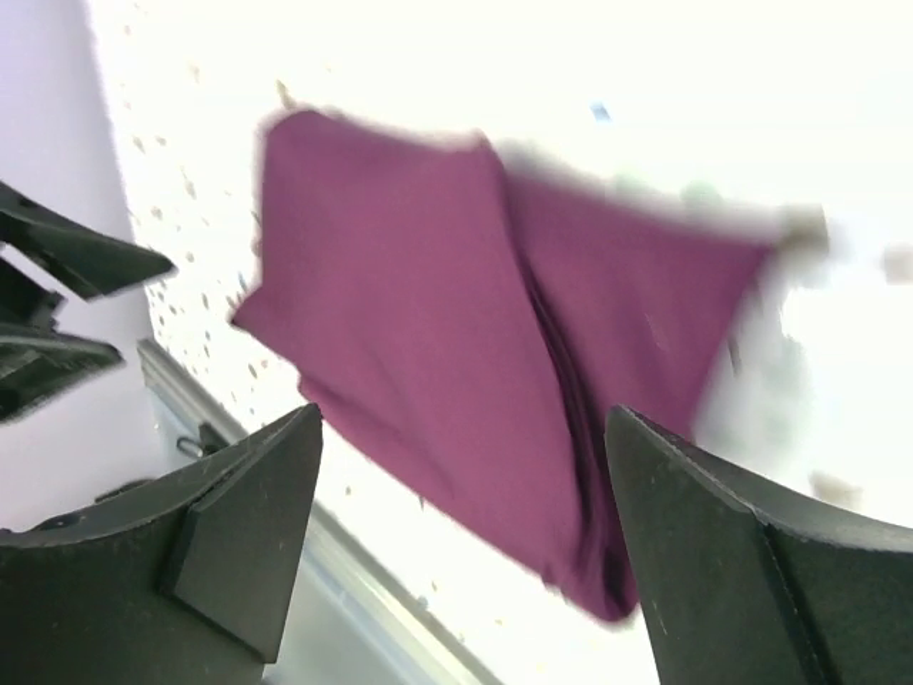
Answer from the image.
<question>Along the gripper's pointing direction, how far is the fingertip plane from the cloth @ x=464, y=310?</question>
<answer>0.087 m</answer>
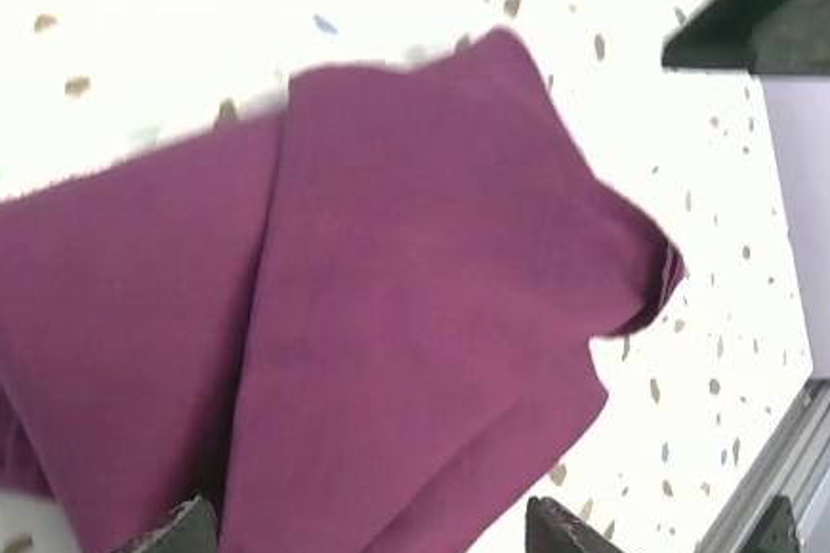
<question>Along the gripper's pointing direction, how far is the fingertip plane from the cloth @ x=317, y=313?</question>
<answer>0.092 m</answer>
